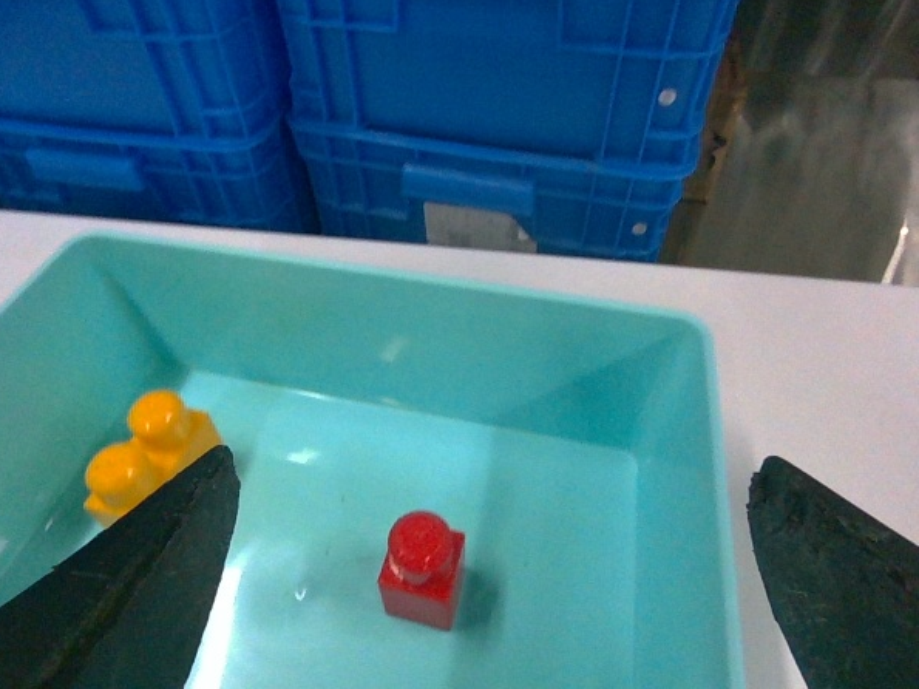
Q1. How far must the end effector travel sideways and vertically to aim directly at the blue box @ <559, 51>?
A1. 6.4 centimetres right, 2.7 centimetres up

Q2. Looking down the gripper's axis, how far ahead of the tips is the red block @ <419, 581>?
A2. approx. 8.8 centimetres

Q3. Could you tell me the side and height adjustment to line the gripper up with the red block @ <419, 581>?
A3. 1.7 centimetres left, 14.1 centimetres down

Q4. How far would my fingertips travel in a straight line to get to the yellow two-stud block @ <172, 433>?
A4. approx. 23.7 centimetres

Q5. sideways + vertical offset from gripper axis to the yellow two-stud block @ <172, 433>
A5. 13.8 centimetres left, 11.9 centimetres down

